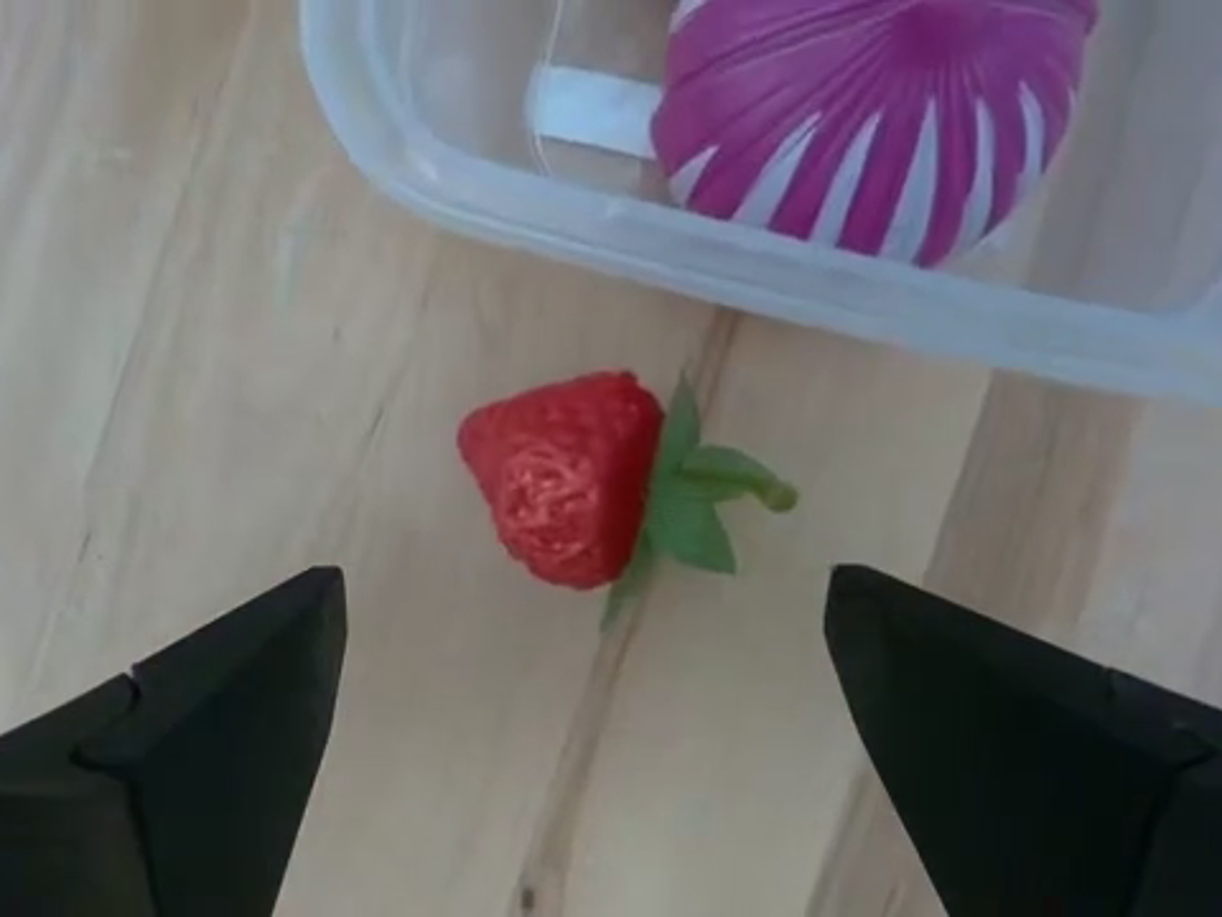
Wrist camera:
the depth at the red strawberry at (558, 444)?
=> Approximately 11.4 centimetres
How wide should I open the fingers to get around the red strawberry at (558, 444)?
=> Approximately 2.6 centimetres
